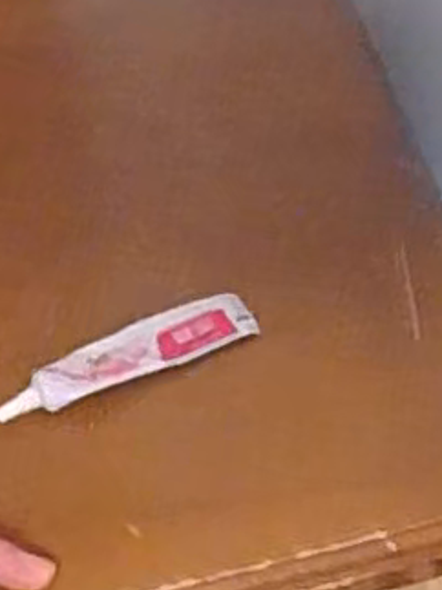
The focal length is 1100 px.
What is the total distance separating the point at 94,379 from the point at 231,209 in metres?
0.320

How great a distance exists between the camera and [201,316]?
49.4cm

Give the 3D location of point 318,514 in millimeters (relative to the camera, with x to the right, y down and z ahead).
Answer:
(38, 84, 436)

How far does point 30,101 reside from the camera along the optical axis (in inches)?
30.14

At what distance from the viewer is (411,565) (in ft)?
1.419

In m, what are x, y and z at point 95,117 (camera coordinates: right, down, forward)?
(-0.087, -0.123, 0.758)

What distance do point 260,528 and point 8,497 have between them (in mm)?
102

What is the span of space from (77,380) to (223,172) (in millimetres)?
317

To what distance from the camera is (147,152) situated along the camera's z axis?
0.765m

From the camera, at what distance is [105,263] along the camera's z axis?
2.611 ft

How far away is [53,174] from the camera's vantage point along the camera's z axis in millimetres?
792

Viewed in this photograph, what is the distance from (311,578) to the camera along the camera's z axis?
0.425 m

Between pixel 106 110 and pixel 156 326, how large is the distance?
301mm

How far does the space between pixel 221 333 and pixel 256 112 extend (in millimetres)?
270

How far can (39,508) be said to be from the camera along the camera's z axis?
0.446 m

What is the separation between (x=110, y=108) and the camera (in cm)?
75.0

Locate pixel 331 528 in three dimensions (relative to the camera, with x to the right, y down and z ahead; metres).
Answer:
(0.042, 0.088, 0.429)

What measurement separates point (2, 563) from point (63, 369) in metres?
0.087
